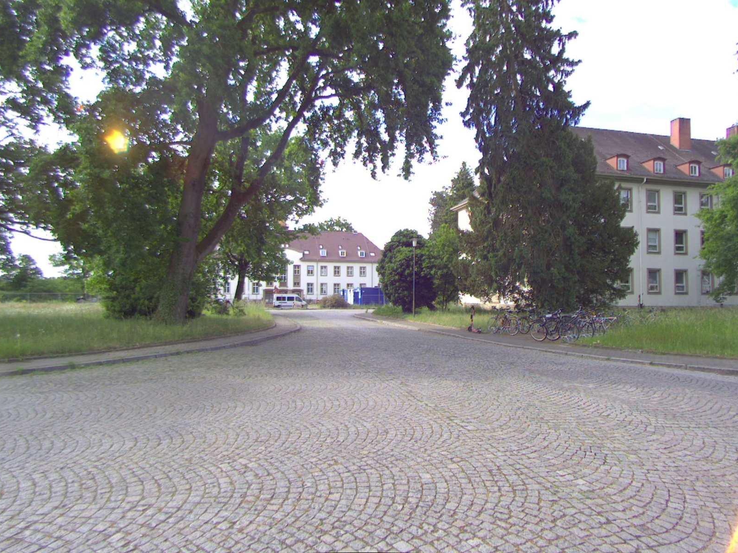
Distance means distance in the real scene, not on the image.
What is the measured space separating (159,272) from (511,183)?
1907 cm

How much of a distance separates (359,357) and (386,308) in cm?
2794

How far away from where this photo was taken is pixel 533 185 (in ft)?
87.0

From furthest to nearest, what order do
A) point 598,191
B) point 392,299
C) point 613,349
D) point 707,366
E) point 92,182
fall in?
point 392,299 > point 598,191 > point 613,349 > point 92,182 > point 707,366

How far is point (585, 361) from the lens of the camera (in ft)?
34.0

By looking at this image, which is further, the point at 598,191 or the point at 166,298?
the point at 598,191

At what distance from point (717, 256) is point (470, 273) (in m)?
18.4

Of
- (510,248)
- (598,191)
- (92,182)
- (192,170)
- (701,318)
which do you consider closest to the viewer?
(92,182)

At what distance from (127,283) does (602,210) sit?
27.3 metres

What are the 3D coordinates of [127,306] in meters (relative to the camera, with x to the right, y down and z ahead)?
(-13.36, 1.57, 25.01)

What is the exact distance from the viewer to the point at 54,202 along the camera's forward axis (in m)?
16.1

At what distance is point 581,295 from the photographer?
1136 inches

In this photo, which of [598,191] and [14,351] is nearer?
[14,351]

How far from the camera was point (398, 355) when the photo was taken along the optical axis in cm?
1121

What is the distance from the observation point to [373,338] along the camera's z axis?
1627 cm

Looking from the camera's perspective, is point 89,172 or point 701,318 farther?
point 701,318

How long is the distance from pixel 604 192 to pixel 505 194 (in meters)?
6.28

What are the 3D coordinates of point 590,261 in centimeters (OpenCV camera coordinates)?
(1286, -80, 2649)

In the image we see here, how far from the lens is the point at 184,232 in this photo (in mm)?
18973

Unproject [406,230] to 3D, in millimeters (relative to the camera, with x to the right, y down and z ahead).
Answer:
(2990, -3597, 36851)

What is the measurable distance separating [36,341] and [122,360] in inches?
100

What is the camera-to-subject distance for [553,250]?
25.2 m

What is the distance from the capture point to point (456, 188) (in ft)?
188
